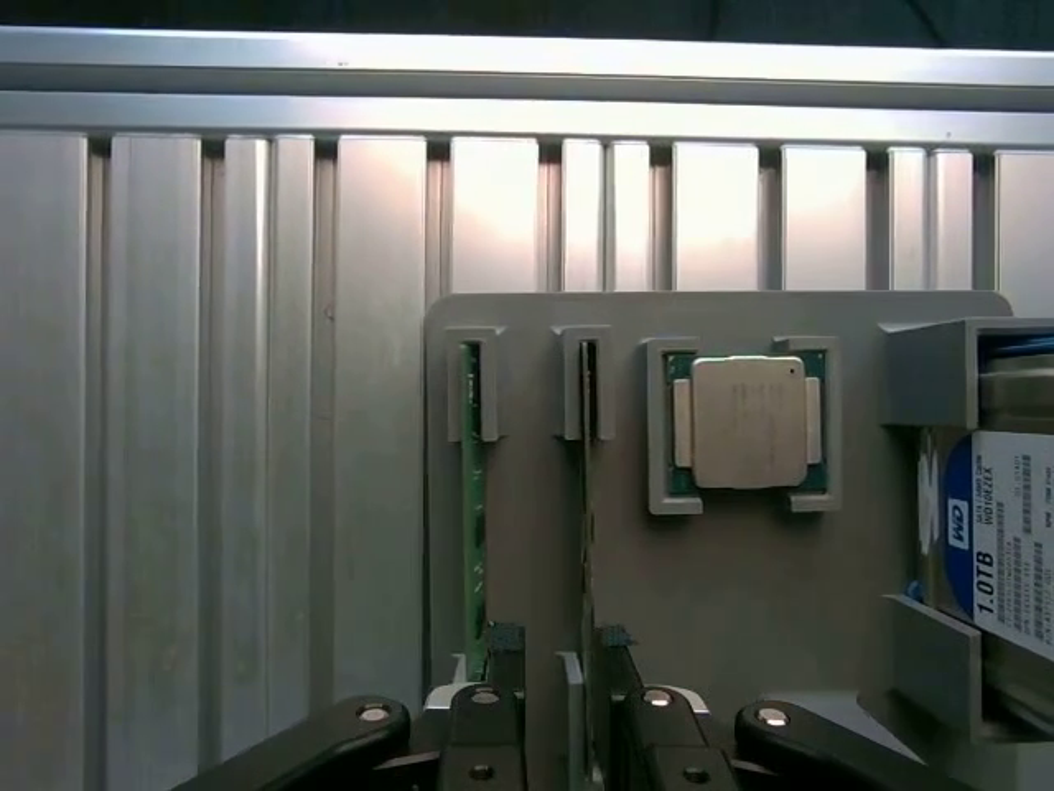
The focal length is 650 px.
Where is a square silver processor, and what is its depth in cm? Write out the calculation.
Location: (748, 399)
Edges: (750, 356), (750, 488)
Span in pixels = 488 - 356 = 132 px
Real span ≈ 4.3 cm
Distance = focal length × real span / span in pixels = 650 × 4.3 / 132 = 21.2 cm
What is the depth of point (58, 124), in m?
0.23
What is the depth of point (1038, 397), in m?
0.17
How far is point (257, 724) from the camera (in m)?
0.23
